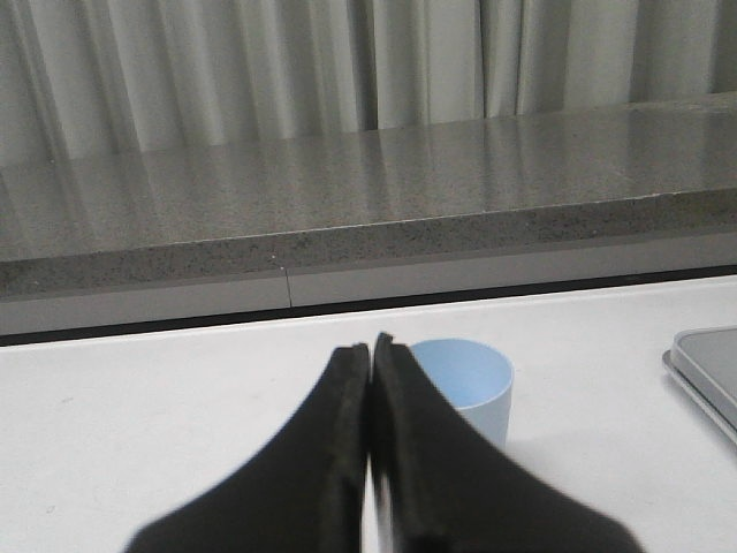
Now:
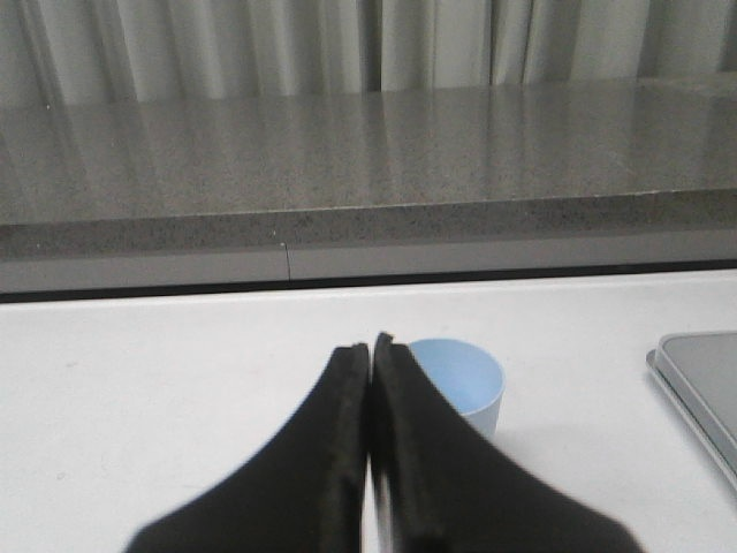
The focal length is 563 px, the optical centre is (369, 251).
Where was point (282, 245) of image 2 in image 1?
[282, 270]
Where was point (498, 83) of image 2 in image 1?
[492, 116]
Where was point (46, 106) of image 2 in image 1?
[51, 161]
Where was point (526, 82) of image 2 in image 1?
[520, 113]
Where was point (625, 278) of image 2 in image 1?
[634, 287]
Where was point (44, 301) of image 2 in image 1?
[42, 340]
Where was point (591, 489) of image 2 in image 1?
[615, 492]
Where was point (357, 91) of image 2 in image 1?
[354, 130]
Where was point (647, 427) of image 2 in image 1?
[670, 428]
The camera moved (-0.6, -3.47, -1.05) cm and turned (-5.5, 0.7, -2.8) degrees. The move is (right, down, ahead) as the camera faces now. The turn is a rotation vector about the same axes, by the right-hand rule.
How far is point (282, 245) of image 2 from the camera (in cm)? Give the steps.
Match in image 1: (282, 270)
Lens distortion: small
Without the rotation = (282, 270) rotated by (5.5, -0.7, 2.8) degrees = (275, 211)
Disparity in y = 211 - 245 = -34 px
Pixels from centre = 211 - 251 = -40 px
Depth = (focal length · move down - pixels from centre · move ahead) / disparity = (563 · (-3.47) - (-40) · (-1.05)) / (-34) = (-1953.61 - 42) / (-34) = -1995.61 / (-34) = 58.7 cm
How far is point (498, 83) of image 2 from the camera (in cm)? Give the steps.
Match in image 1: (492, 116)
Lens distortion: small
Without the rotation = (492, 116) rotated by (5.5, -0.7, 2.8) degrees = (496, 64)
Disparity in y = 64 - 83 = -19 px
Pixels from centre = 64 - 251 = -187 px
Depth = (focal length · move down - pixels from centre · move ahead) / disparity = (563 · (-3.47) - (-187) · (-1.05)) / (-19) = (-1953.61 - 196.35) / (-19) = -2149.96 / (-19) = 113.2 cm
